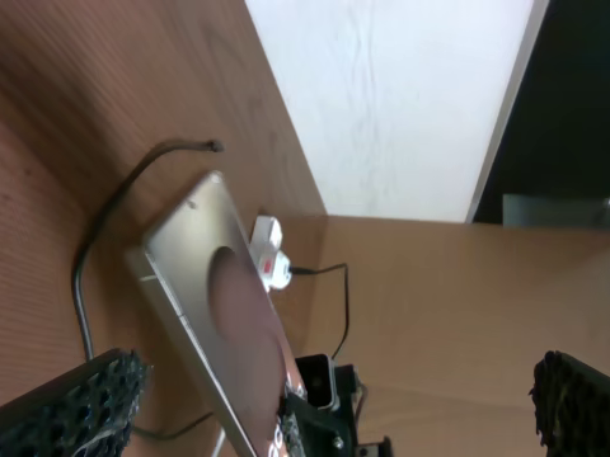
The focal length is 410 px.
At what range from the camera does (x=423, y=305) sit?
0.950 m

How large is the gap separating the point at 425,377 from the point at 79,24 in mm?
866

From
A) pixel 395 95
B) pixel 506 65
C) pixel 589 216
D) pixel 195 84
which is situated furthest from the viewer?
pixel 589 216

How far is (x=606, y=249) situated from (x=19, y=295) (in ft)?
3.536

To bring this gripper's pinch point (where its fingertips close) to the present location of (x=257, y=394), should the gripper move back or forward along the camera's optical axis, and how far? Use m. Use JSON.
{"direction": "forward", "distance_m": 0.118}

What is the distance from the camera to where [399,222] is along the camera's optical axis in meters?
1.046

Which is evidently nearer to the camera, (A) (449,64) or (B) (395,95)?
(A) (449,64)

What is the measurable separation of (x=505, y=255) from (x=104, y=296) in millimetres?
875

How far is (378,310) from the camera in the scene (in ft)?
3.185

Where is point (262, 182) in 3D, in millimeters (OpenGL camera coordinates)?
(-64, 72, -654)

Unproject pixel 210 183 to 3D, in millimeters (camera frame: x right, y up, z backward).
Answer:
(-42, 21, -193)

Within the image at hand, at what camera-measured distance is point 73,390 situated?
0.258 feet

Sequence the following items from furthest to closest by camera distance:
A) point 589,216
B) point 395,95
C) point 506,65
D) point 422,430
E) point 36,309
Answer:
point 589,216 → point 422,430 → point 395,95 → point 506,65 → point 36,309

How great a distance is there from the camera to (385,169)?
843 mm

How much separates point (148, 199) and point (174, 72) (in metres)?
0.127

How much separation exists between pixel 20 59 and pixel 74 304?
0.552ft

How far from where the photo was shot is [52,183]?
292 mm

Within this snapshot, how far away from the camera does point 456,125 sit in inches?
26.56

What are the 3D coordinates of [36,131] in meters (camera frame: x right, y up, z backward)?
(-0.170, 0.062, -0.277)

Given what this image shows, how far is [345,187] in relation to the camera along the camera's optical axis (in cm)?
94.4

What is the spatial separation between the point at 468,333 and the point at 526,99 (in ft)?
1.692

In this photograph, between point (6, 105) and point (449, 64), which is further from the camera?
point (449, 64)

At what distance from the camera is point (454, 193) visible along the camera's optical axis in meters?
0.884

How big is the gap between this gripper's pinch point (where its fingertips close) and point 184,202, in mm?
107

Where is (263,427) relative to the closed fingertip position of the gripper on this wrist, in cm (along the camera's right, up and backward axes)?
(-2.9, -7.0, -12.2)

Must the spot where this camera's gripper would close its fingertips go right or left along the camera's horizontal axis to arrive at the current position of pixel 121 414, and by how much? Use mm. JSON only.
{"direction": "left", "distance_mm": 48}

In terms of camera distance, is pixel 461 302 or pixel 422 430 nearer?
pixel 422 430
